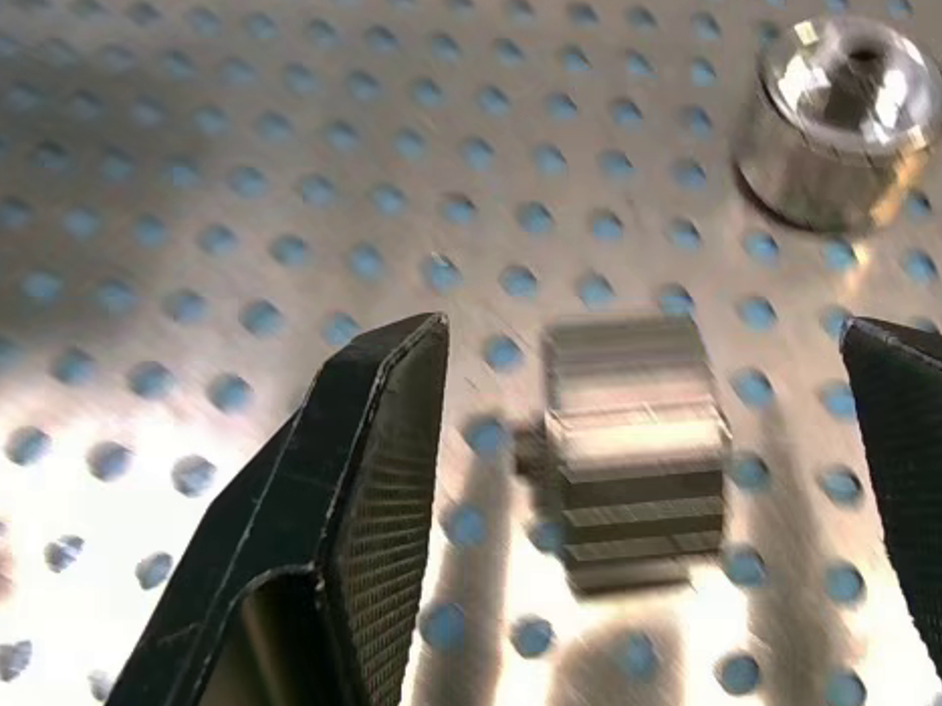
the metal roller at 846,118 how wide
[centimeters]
Approx. 3.2 cm.
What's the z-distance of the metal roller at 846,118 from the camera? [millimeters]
Approx. 144 mm.
